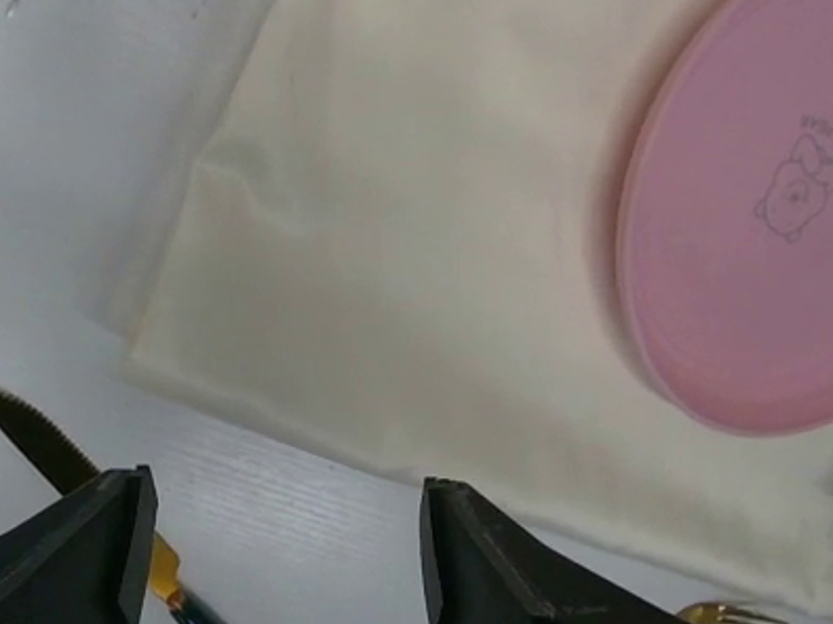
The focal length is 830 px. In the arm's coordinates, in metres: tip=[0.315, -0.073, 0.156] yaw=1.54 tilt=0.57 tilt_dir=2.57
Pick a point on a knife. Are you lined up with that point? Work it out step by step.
Knife: at (30, 431)
Where the gripper would land: (164, 289)
Offset right in the picture ≈ -0.048 m
Offset up in the picture ≈ -0.046 m
Picture right, in the arm's axes = (cos(yaw), sin(yaw)) = (cos(1.54), sin(1.54)) = (0.031, 1.000)
Picture up, in the arm's axes = (-sin(yaw), cos(yaw)) = (-1.000, 0.031)
Move = offset right × picture right + offset up × picture up = -0.048 × (0.031, 1.000) + (-0.046) × (-1.000, 0.031) = (0.045, -0.049) m
Target = tip + move = (0.315, -0.073) + (0.045, -0.049) = (0.360, -0.122) m
Length of the move = √(0.045² + (-0.049)²) = 0.067 m
Lined up (within 0.02 m)? 0.067 ≥ 0.02, so no
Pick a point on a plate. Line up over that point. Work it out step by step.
Plate: at (804, 226)
Where the gripper would land: (164, 289)
Offset right in the picture ≈ 0.262 m
Offset up in the picture ≈ 0.010 m
Picture right, in the arm's axes = (cos(yaw), sin(yaw)) = (cos(1.54), sin(1.54)) = (0.031, 1.000)
Picture up, in the arm's axes = (-sin(yaw), cos(yaw)) = (-1.000, 0.031)
Move = offset right × picture right + offset up × picture up = 0.262 × (0.031, 1.000) + 0.010 × (-1.000, 0.031) = (-0.002, 0.262) m
Target = tip + move = (0.315, -0.073) + (-0.002, 0.262) = (0.313, 0.189) m
Length of the move = √((-0.002)² + 0.262²) = 0.262 m
Lined up to begin with (within 0.02 m)? 0.262 ≥ 0.02, so no
